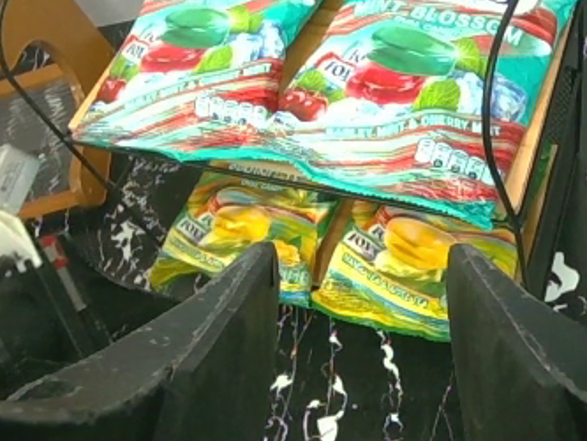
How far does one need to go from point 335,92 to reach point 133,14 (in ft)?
1.565

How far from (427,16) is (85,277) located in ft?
0.852

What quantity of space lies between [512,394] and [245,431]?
4.9 centimetres

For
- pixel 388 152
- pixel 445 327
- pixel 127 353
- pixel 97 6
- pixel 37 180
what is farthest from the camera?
pixel 97 6

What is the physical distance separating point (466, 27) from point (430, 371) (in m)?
0.234

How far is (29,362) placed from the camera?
1.354 feet

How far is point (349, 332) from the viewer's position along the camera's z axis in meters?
0.496

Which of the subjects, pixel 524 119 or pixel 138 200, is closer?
pixel 524 119

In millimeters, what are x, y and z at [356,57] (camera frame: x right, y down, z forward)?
(33, -85, 352)

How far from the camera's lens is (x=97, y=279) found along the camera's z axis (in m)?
0.453

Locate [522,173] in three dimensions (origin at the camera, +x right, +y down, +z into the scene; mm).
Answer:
(109, -22, 320)

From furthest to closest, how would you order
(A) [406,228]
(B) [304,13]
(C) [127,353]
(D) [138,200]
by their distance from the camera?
(D) [138,200]
(A) [406,228]
(B) [304,13]
(C) [127,353]

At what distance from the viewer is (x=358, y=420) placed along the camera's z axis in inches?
18.24

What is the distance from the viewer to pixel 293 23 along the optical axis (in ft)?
1.258

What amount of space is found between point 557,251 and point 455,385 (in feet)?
0.390

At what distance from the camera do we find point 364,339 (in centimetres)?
49.0

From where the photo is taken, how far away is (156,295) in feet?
1.615

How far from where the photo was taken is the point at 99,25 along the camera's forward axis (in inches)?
30.20

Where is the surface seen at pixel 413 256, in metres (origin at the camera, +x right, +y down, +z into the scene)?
(0.080, 0.024, 0.458)

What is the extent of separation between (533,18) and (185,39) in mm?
194

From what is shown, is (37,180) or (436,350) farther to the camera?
(37,180)

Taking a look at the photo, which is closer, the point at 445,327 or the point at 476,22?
the point at 476,22

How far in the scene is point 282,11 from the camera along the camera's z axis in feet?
1.250
